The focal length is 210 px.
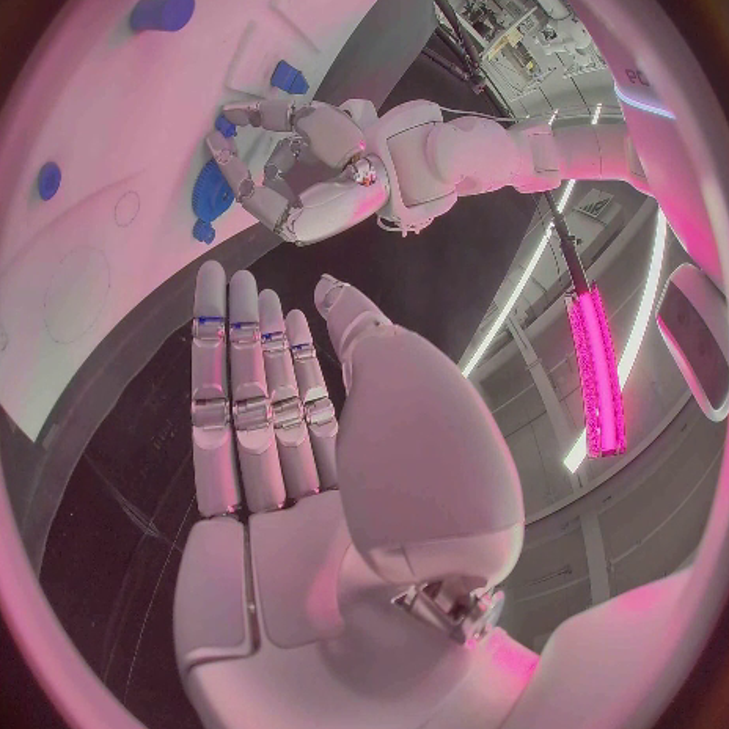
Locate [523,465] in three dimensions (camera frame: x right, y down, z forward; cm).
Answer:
(170.2, 86.5, 179.4)

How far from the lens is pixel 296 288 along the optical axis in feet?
3.008

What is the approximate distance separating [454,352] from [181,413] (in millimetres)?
1412

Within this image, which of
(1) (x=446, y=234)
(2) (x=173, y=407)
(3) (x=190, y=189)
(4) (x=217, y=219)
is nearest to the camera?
(3) (x=190, y=189)

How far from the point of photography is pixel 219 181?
0.149 m

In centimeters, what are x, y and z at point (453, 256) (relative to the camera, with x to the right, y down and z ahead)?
(45.8, -44.1, 98.0)

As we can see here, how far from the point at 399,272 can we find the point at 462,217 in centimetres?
39.3

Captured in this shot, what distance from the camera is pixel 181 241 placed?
159 mm

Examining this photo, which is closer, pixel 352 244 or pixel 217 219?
pixel 217 219

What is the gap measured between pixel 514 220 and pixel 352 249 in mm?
877

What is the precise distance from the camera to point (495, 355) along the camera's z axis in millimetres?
2373

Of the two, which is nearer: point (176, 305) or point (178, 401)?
point (176, 305)

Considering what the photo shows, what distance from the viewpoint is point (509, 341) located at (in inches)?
86.09

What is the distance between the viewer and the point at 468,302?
110.5 centimetres

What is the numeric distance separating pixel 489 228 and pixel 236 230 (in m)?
1.120

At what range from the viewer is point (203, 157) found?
12.2 centimetres

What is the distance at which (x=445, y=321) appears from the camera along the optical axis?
1165 mm

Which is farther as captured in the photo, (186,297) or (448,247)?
(448,247)

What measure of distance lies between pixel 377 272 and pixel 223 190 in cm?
93.1

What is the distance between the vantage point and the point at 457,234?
0.922m

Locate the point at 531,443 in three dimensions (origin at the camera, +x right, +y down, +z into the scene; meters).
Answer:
(1.750, 0.665, 1.758)

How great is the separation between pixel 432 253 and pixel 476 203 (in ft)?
1.015

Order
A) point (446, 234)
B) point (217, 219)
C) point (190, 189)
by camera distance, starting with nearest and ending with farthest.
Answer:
1. point (190, 189)
2. point (217, 219)
3. point (446, 234)
